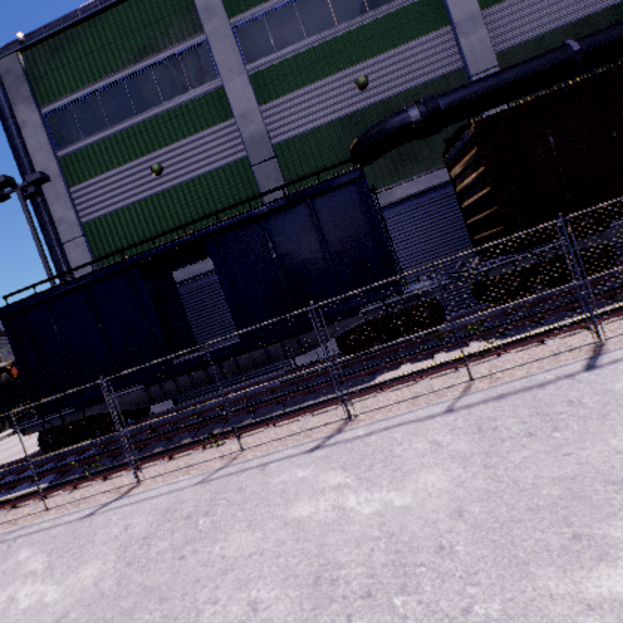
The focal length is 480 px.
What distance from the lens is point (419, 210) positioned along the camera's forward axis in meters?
18.1

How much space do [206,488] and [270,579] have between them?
2862mm

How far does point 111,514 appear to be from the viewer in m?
7.41

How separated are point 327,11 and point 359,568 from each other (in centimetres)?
1870

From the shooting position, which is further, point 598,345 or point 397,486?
point 598,345

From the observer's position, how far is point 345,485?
616cm

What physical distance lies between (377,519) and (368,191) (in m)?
9.20

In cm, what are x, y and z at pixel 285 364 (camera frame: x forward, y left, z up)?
(1833, 110, -209)

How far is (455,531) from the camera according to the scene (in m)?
4.66

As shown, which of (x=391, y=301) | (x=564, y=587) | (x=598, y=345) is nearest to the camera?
(x=564, y=587)

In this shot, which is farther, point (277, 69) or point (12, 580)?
point (277, 69)

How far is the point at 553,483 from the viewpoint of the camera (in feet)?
16.5

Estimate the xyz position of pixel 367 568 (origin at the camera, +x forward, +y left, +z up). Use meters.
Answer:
(4.45, -0.51, -2.43)

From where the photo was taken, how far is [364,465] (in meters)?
6.50

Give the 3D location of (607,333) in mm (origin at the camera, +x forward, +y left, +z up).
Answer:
(8514, -4823, -395)

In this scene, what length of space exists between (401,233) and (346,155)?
11.3ft

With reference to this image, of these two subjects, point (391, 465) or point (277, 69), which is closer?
point (391, 465)

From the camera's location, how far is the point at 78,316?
42.8ft

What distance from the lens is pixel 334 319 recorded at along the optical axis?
506 inches

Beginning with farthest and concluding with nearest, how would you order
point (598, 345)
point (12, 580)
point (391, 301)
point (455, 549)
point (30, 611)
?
point (391, 301) → point (598, 345) → point (12, 580) → point (30, 611) → point (455, 549)

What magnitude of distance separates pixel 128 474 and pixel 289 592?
593 centimetres

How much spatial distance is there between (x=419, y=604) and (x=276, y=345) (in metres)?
9.60

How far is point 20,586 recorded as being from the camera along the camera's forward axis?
6.08m
